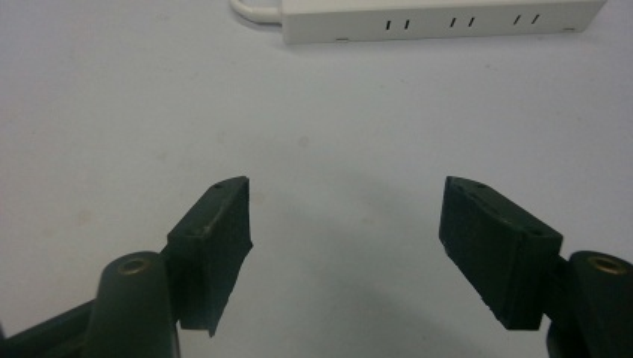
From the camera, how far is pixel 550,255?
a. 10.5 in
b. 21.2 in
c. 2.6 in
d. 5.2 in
c. 2.6 in
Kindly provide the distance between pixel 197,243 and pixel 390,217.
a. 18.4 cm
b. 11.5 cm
b. 11.5 cm
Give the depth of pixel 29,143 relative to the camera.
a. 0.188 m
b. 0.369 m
a. 0.188 m
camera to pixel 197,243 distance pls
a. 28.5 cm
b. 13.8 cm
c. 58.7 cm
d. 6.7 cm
d. 6.7 cm
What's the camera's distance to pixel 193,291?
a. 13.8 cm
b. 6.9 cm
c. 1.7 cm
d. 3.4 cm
b. 6.9 cm
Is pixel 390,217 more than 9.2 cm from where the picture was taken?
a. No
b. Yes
b. Yes
